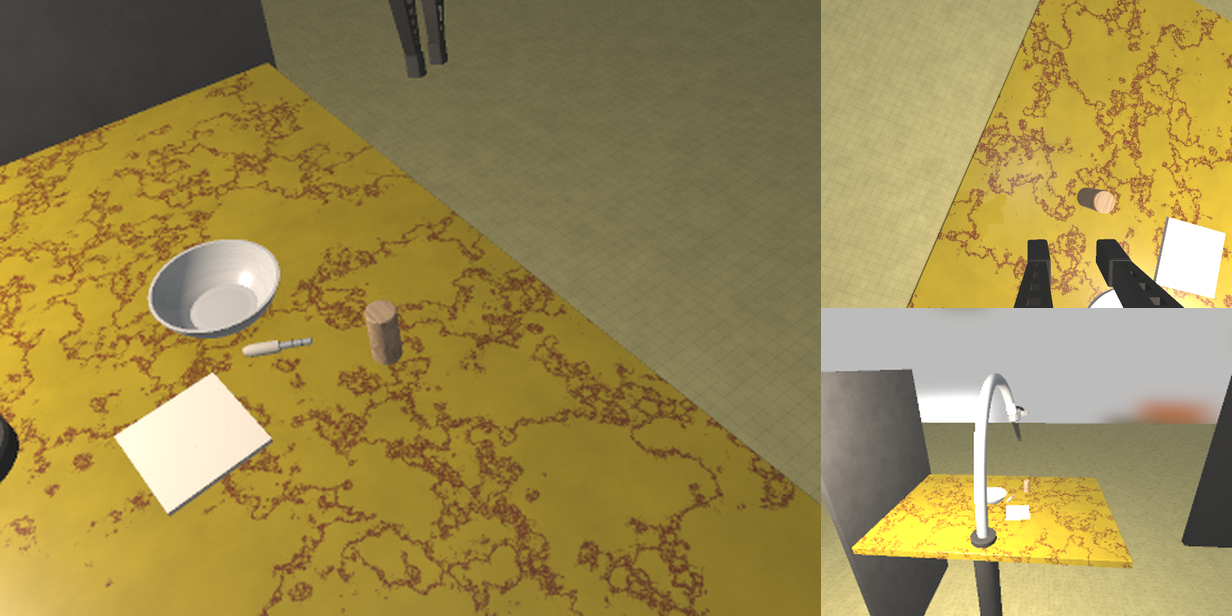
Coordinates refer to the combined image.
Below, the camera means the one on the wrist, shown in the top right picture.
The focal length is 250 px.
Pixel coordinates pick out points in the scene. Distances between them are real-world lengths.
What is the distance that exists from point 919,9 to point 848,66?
368 mm

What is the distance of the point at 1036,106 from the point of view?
1.138 feet

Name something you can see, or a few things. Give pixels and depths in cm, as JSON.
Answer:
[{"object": "cylinder", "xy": [1096, 199], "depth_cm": 29.0}, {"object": "tile", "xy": [1190, 258], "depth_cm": 35.7}]

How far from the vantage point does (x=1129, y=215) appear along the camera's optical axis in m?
0.354

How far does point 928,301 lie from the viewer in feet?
1.007

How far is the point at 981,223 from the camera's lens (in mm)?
323

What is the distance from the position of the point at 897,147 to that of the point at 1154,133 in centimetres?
92.6

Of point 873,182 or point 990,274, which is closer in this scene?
point 990,274

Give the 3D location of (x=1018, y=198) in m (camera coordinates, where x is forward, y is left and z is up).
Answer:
(0.333, 0.012, -0.061)

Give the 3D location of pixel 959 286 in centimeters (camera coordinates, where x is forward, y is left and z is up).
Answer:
(31.3, 8.6, -16.8)

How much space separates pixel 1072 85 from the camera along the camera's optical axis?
1.172 feet

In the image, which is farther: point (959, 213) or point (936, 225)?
point (936, 225)

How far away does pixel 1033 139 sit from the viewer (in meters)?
0.343

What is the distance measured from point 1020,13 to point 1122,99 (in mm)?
923

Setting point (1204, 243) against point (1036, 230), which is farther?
point (1204, 243)

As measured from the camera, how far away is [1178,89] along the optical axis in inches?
15.04

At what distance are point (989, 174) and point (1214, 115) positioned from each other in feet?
1.184

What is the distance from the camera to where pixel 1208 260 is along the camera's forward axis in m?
0.361
